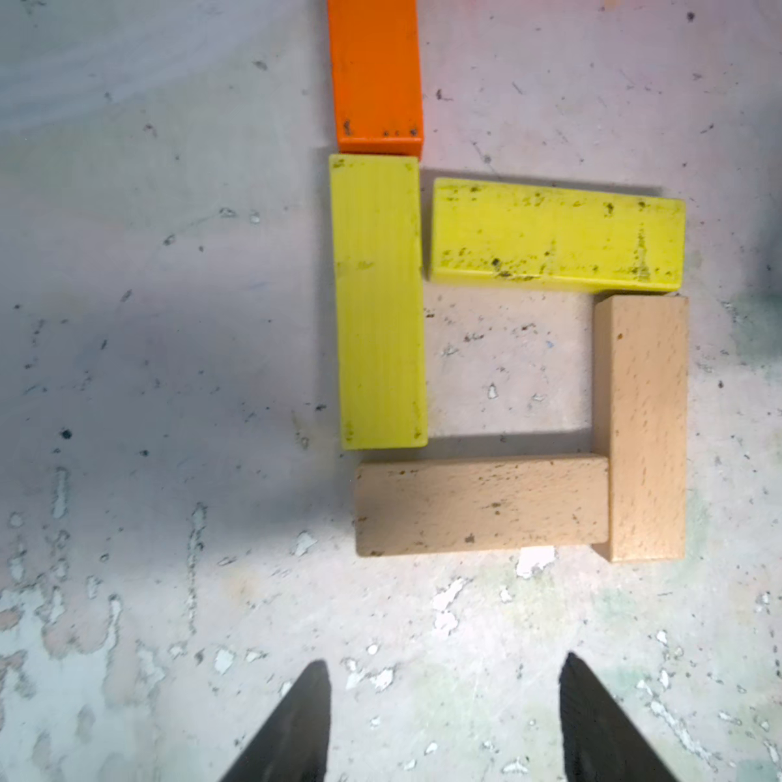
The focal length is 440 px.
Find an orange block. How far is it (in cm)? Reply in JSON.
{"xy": [373, 28], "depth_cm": 13.7}
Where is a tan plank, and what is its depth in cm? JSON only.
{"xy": [447, 503], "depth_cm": 14.9}
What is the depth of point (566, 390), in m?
0.166
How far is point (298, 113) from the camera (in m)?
0.149
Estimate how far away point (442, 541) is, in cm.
14.9
